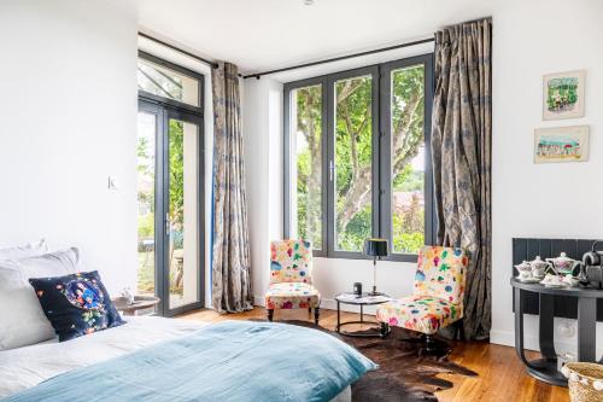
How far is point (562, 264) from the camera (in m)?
2.967
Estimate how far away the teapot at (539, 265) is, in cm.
304.9
